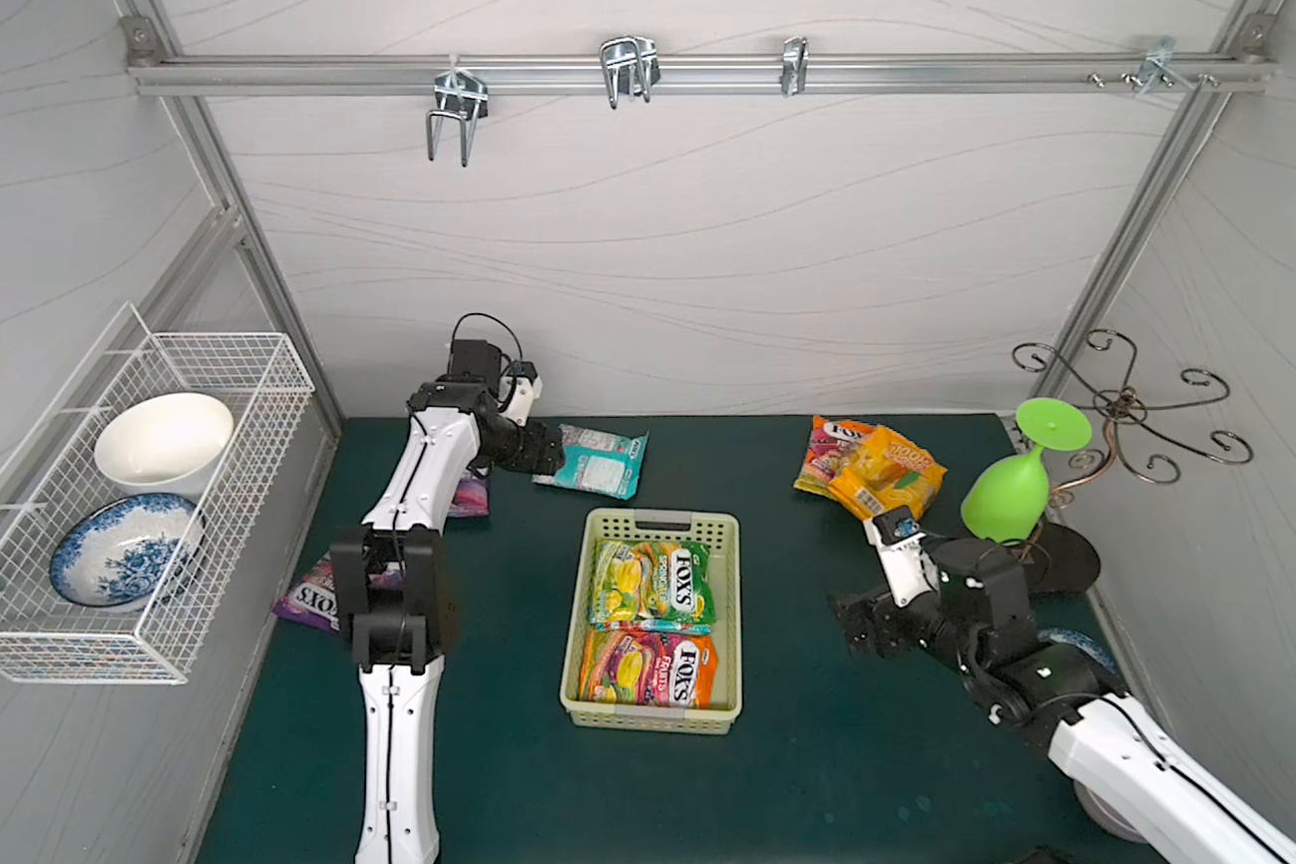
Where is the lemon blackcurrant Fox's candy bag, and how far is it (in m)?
(665, 668), 0.925 m
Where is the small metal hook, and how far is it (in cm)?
(793, 78), 80.2 cm
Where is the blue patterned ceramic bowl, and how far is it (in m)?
(123, 553), 0.663 m
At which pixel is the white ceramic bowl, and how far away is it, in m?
(159, 443), 0.769 m
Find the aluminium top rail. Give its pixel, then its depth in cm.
(147, 71), 78.3 cm
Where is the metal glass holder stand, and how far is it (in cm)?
(1126, 411), 81.7 cm
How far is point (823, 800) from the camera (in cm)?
85.0
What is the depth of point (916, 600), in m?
0.711
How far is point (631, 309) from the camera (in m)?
1.119
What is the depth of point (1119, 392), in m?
0.819
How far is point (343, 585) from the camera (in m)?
0.634
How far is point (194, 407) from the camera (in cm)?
71.6
